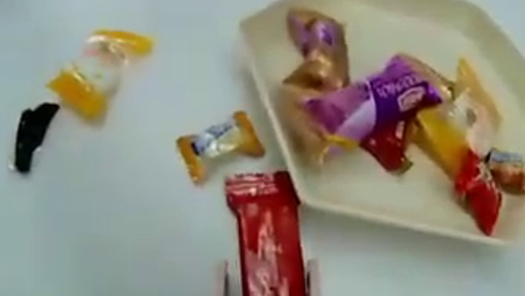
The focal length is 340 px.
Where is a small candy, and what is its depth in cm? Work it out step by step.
Location: (228, 138)
Edges: (185, 162), (255, 131)
Apparent size = √((255 - 185)² + (162 - 131)²) = 77 px
True size ≈ 4.0 cm
Depth = focal length · true size / apparent size = 340 · 4.0 / 77 = 17.7 cm
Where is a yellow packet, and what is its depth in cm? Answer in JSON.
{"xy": [84, 84], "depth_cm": 17.8}
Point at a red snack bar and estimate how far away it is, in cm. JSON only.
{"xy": [260, 198], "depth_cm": 15.4}
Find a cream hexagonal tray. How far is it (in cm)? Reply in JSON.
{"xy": [391, 16], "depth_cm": 22.3}
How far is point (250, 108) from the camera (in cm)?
18.9
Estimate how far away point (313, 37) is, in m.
0.181
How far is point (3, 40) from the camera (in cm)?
23.7
